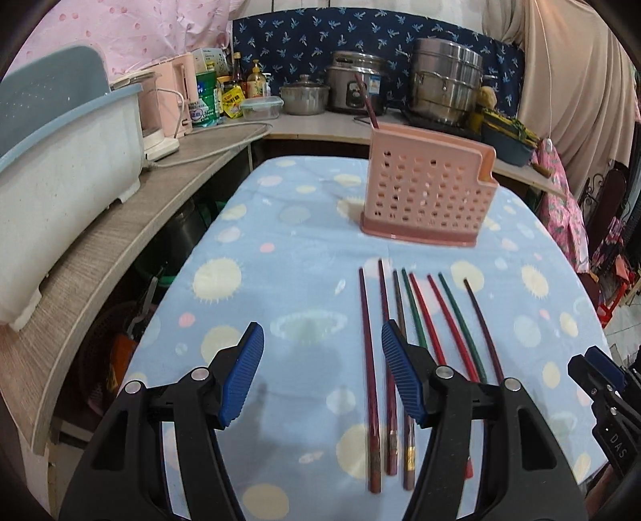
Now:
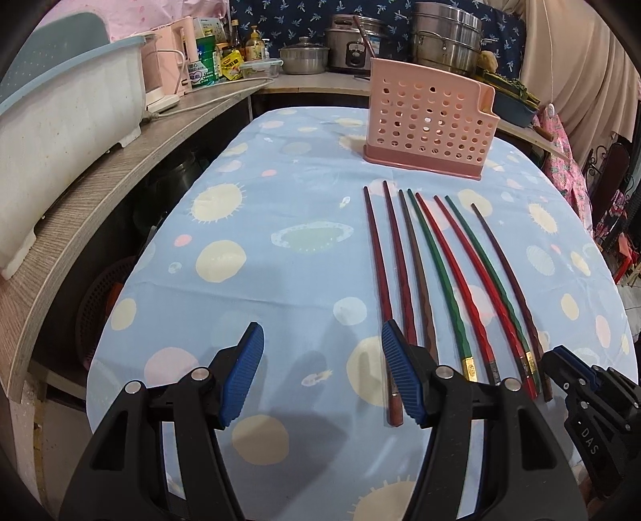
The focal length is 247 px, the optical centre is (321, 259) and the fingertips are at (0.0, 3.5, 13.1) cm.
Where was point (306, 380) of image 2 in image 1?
[303, 459]
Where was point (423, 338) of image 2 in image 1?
[403, 425]
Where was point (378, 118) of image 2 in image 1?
[376, 192]
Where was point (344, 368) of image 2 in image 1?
[334, 449]
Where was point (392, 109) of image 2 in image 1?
[390, 183]
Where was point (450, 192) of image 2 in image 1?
[444, 266]
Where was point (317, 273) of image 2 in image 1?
[312, 366]
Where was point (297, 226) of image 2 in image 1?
[294, 314]
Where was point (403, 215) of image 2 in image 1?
[395, 300]
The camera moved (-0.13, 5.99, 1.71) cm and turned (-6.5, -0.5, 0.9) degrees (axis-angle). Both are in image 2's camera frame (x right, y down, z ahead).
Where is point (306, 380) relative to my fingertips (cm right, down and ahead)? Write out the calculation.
Match in image 1: (303, 459)
Lens distortion: too large to triangulate
Estimated depth ≈ 14.3 cm
Right of the camera ≈ -0.9 cm
Down from the camera ≈ 7.7 cm
From the fingertips = (right, down, depth) − fingertips = (-0.9, 7.7, 14.3) − (0.0, 3.5, 13.1) = (-0.9, 4.2, 1.2) cm
Is that point where the fingertips would close? no
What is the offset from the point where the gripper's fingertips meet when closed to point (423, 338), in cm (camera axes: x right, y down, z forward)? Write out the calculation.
Match in image 1: (403, 425)
Lens distortion: too large to triangulate
Estimated depth ≈ 16.0 cm
Right of the camera ≈ 7.3 cm
Down from the camera ≈ 5.6 cm
From the fingertips = (right, down, depth) − fingertips = (7.3, 5.6, 16.0) − (0.0, 3.5, 13.1) = (7.3, 2.1, 2.9) cm
Is that point where the fingertips would close? no
